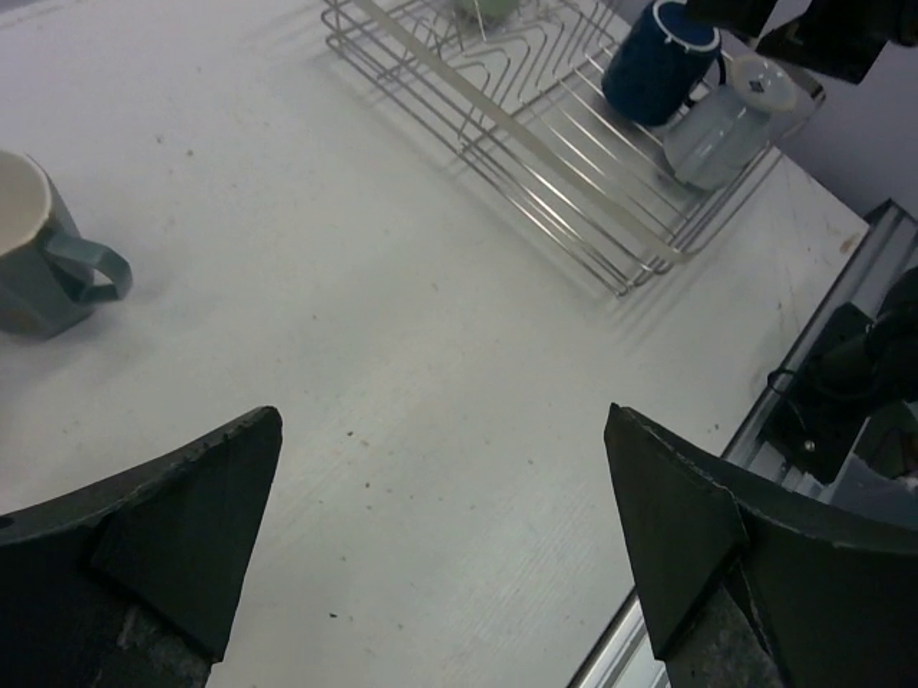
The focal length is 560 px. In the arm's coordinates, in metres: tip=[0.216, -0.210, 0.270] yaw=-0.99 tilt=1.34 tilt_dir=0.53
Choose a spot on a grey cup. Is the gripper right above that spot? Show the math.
Grey cup: at (49, 265)
Where the gripper would land: (365, 562)
Offset right in the image ~ -0.194 m
Offset up in the image ~ 0.139 m
Image right, in the arm's axes = (cos(yaw), sin(yaw)) = (cos(-0.99), sin(-0.99)) = (0.549, -0.836)
Image up, in the arm's axes = (-sin(yaw), cos(yaw)) = (0.836, 0.549)
Move = offset right * image right + offset up * image up = -0.194 * (0.549, -0.836) + 0.139 * (0.836, 0.549) = (0.010, 0.238) m
New position = tip + move = (0.216, -0.210) + (0.010, 0.238) = (0.226, 0.028) m
Length of the move = sqrt(0.010**2 + 0.238**2) = 0.238 m
Lined up (within 0.02 m)? 0.238 >= 0.02, so no
